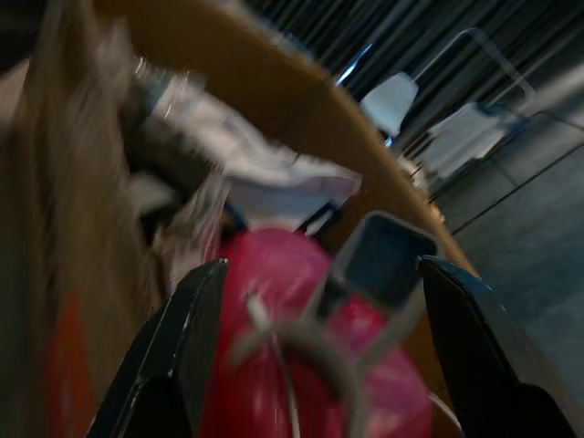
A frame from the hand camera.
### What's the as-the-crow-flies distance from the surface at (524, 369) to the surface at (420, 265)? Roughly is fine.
About 4 cm apart.

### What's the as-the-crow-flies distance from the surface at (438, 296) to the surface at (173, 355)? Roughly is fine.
About 6 cm apart.

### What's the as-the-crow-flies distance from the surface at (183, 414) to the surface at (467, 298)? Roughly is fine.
About 6 cm apart.

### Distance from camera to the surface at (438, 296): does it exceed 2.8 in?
Yes.

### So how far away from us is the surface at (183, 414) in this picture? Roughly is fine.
Maybe 7 cm.

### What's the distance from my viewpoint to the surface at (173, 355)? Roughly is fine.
Maybe 7 cm.

